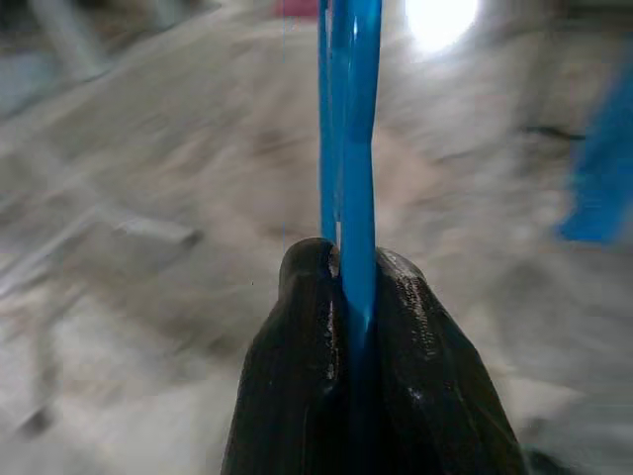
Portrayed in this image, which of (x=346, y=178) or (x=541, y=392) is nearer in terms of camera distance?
(x=346, y=178)

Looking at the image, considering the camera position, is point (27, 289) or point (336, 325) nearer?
point (336, 325)

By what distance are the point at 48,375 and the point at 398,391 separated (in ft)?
3.245

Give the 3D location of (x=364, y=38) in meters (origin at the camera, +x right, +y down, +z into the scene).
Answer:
(0.008, -0.034, 0.070)

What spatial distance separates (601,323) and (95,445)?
3.446 feet

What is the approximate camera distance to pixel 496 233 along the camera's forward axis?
970mm

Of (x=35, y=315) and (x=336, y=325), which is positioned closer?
(x=336, y=325)

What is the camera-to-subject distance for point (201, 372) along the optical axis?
81.2 cm

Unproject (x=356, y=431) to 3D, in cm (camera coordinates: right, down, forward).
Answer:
(0.6, 3.2, 6.4)

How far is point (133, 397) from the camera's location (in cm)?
79.5

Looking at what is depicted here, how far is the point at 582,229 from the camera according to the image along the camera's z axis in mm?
918

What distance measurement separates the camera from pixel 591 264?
91.8cm

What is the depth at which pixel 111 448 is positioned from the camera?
29.82 inches

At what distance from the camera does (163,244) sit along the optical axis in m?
0.980

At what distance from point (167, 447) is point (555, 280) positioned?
88.0 cm

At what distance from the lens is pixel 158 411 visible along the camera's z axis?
2.567 feet

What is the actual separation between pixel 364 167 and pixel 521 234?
1.013m

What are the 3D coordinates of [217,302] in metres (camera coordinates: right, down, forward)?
(-0.230, 0.148, 0.887)

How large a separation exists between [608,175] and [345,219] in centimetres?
92.6

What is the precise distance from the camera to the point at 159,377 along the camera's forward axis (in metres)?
0.811

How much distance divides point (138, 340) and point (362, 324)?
898mm
